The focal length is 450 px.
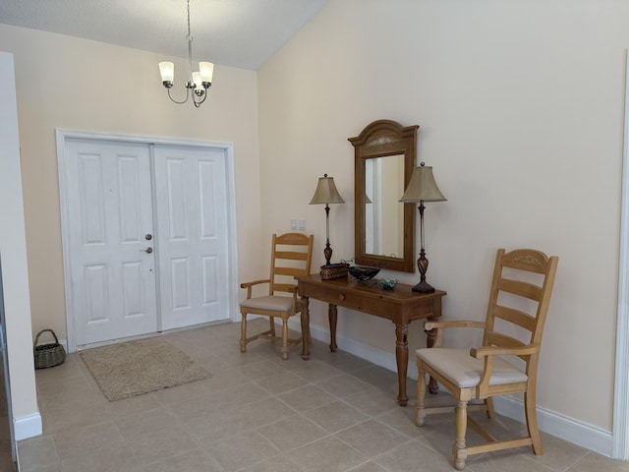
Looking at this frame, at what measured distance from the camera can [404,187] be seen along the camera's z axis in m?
3.37

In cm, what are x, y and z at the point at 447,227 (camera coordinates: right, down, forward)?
(93, -6, 313)

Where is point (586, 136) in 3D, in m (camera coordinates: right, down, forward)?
(1.44, -0.53, 2.37)

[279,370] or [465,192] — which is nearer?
[465,192]

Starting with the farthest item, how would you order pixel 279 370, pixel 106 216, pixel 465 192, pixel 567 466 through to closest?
pixel 106 216 > pixel 279 370 > pixel 465 192 > pixel 567 466

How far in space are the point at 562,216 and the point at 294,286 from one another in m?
2.40

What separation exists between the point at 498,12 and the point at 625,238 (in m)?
1.53

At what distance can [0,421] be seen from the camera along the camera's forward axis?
173cm

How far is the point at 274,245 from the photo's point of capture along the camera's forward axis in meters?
4.50

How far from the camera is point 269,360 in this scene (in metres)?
3.88

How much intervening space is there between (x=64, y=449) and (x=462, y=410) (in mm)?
2195

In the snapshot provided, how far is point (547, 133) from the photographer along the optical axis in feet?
8.31

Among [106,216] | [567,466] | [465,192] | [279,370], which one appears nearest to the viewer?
[567,466]

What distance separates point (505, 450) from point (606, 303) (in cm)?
96

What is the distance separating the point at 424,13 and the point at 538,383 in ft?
8.50

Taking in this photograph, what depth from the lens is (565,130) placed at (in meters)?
2.46

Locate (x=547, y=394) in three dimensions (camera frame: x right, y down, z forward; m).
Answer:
(1.36, 0.93, 2.61)

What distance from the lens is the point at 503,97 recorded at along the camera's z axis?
2746 mm

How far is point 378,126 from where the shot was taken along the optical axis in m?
3.52

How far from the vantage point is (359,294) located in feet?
10.6

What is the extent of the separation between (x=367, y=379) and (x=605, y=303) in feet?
5.73

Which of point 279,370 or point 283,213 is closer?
point 279,370

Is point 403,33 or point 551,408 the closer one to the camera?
point 551,408
